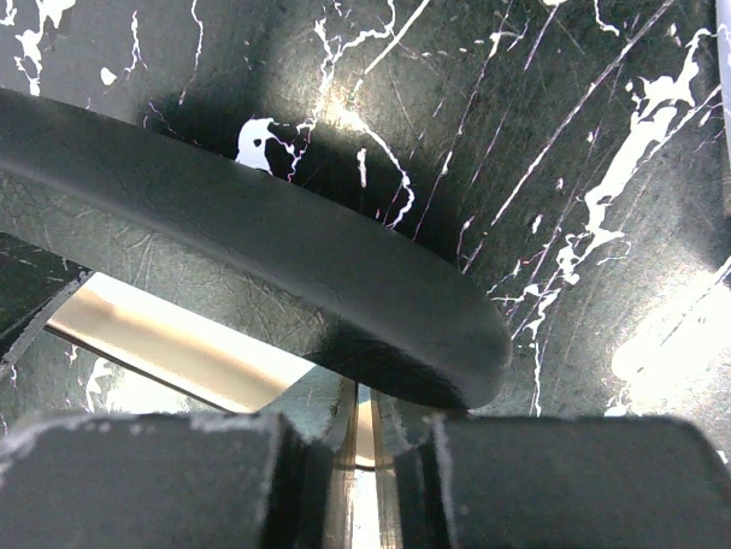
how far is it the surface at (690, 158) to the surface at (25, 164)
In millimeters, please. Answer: 142
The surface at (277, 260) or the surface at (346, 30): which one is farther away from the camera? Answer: surface at (346, 30)
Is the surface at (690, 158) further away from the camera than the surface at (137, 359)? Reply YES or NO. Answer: NO
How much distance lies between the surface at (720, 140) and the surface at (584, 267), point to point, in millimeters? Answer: 43
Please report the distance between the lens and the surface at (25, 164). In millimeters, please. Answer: 79
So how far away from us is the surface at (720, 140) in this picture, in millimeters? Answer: 112
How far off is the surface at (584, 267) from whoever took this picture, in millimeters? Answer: 130
